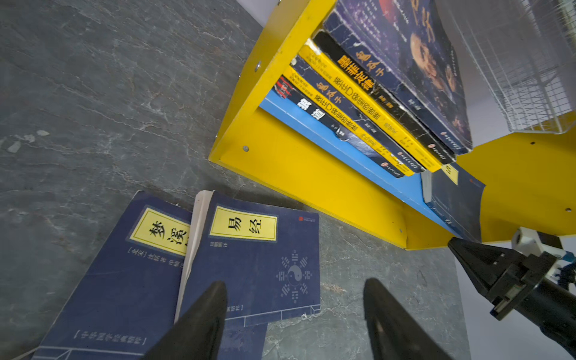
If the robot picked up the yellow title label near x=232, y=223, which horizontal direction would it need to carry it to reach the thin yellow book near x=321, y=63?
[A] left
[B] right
B
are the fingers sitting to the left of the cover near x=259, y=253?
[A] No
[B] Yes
A
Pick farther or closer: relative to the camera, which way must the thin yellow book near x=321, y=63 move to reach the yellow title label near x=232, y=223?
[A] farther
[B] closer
A
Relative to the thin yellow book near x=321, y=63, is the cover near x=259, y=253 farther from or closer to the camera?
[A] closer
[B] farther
B
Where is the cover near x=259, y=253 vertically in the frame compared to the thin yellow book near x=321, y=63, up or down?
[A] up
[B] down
B
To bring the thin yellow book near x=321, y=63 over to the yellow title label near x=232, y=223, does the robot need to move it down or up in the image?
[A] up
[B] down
B
